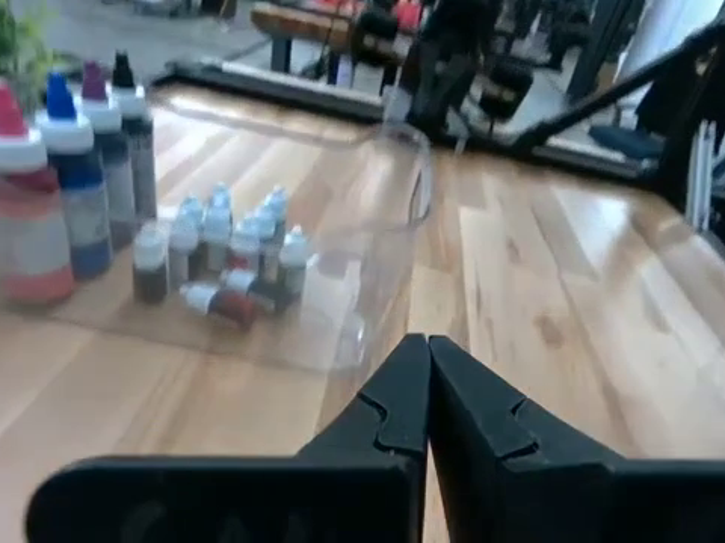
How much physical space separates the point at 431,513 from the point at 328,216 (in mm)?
256

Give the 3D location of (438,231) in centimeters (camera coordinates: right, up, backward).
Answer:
(6.7, 3.5, -42.3)

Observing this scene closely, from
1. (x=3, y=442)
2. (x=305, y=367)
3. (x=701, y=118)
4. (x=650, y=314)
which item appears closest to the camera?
(x=3, y=442)

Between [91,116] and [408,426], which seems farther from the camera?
[91,116]

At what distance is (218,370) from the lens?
0.254 metres

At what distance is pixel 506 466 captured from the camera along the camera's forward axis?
0.058 metres

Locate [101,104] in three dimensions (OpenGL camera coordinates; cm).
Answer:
(-14.7, 9.5, -28.4)

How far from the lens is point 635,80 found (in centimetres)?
67.8

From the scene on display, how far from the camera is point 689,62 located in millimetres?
645

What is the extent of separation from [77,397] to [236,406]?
70 mm

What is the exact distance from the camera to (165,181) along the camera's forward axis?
1.339ft

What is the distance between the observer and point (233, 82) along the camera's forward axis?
2.057 feet

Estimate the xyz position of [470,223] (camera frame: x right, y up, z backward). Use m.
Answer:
(0.100, 0.044, -0.446)

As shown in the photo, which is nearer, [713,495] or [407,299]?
[713,495]

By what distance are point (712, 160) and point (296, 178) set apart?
1.793 ft

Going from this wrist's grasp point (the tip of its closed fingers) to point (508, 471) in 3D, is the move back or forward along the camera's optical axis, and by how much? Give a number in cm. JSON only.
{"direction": "back", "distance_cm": 5.1}

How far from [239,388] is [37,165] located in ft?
0.496

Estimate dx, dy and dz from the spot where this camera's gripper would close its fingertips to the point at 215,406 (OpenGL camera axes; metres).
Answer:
(-0.086, -0.044, -0.126)

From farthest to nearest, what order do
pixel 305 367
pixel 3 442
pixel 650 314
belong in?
1. pixel 650 314
2. pixel 305 367
3. pixel 3 442

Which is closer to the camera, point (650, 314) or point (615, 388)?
point (615, 388)

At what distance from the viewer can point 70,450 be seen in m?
0.205

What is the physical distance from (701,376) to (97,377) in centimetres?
36.8

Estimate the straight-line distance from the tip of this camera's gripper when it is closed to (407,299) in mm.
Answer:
226

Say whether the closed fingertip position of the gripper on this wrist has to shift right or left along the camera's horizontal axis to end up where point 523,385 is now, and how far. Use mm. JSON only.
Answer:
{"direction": "right", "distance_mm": 79}

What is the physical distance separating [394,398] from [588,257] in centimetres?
41.3

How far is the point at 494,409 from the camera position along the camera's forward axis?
70mm

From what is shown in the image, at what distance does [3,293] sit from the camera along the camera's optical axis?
0.271m
